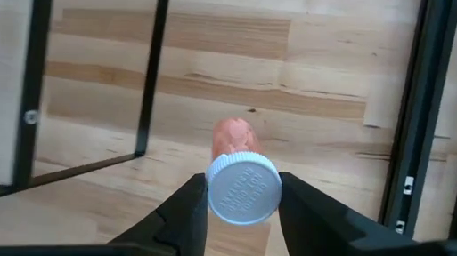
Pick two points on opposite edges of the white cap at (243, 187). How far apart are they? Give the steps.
Real span ≈ 2.6 cm
Endpoints: (241, 152), (247, 224)
Apparent span = √((247 − 241)² + (224 − 152)²) = 72 px
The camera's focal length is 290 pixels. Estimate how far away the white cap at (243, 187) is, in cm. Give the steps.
Depth = focal length × real span / apparent span = 290 × 2.6 / 72 = 10.5 cm
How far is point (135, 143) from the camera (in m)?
0.284
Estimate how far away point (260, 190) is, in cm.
9.7
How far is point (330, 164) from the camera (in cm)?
25.6
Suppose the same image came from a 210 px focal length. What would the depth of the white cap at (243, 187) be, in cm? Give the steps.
Depth = focal length × real span / apparent span = 210 × 2.6 / 72 = 7.6 cm
